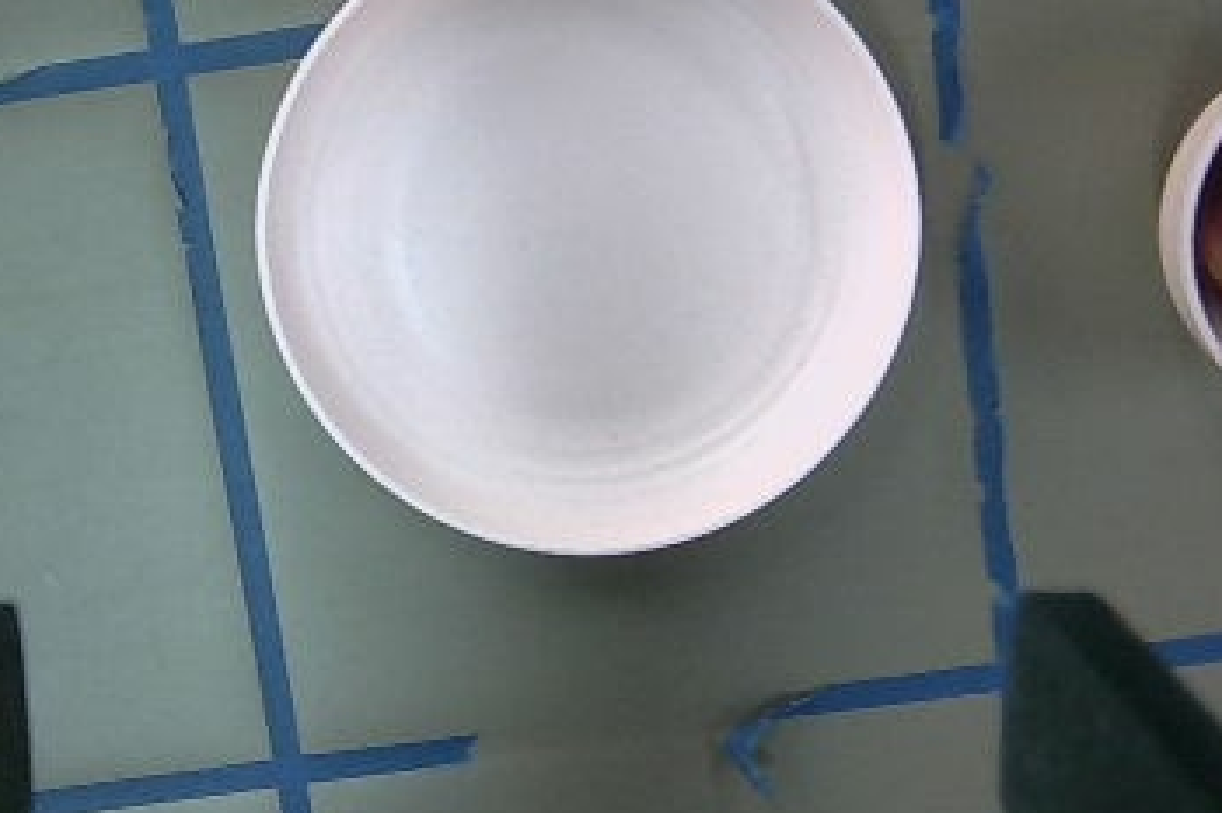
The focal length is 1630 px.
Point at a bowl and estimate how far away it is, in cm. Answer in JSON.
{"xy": [588, 183], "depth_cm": 50.5}
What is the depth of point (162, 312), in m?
0.522
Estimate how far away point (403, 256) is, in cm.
50.9
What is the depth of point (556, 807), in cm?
54.2
